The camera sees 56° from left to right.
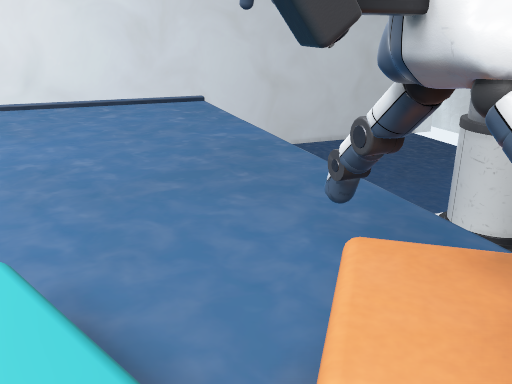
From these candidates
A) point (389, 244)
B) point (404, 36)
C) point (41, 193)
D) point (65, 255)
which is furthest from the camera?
point (41, 193)

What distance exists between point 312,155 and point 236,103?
9.894ft

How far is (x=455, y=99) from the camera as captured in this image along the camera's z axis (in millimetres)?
4414

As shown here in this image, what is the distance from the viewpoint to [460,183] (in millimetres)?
875

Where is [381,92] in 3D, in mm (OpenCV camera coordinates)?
(1095, -868, 4163)

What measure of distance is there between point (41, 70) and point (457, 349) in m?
3.395

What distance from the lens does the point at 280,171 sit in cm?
66.1

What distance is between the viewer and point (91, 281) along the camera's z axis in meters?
0.374

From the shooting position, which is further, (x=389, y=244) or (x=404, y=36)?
(x=389, y=244)

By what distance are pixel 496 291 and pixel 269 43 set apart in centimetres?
363.8

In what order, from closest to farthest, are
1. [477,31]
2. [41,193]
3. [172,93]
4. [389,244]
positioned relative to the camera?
[477,31]
[389,244]
[41,193]
[172,93]

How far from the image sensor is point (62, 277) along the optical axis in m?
0.380

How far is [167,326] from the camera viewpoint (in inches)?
12.57

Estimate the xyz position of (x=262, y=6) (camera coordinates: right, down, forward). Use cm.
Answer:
(4.8, -137.2, 352.9)

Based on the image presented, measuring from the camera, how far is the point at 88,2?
308.7cm

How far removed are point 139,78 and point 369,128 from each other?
10.872ft

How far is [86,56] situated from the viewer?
3181 mm

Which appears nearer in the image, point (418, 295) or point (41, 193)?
point (418, 295)

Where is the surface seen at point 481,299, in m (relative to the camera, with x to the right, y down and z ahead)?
(0.089, 0.042, 0.187)

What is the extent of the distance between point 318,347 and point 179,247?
17.8 centimetres

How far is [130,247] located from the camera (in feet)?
1.418

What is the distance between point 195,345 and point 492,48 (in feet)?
0.775

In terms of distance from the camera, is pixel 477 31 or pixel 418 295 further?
pixel 418 295
